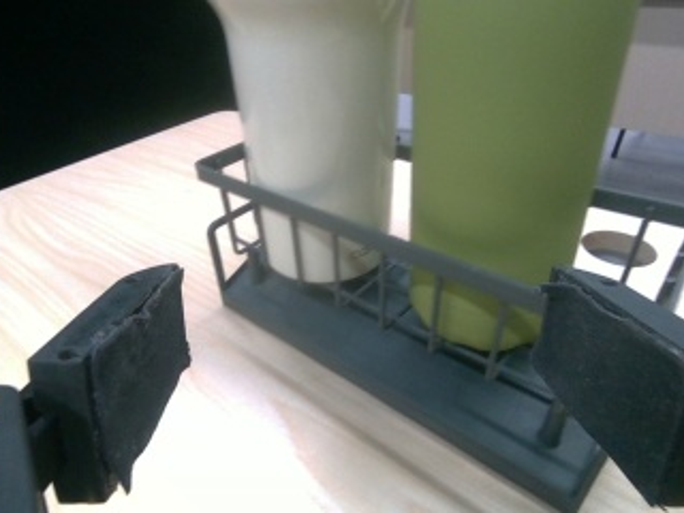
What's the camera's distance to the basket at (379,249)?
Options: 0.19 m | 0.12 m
0.19 m
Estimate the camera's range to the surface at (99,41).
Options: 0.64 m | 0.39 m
0.64 m
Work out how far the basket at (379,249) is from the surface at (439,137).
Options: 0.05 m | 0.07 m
0.05 m
